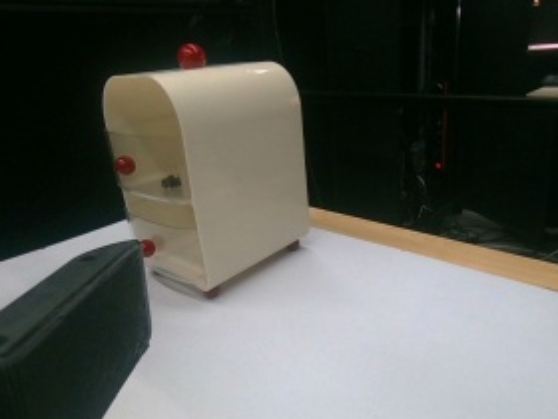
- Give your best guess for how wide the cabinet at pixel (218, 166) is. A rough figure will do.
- Around 19 cm across.
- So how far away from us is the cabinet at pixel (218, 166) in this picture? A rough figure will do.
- The cabinet at pixel (218, 166) sits about 39 cm away.
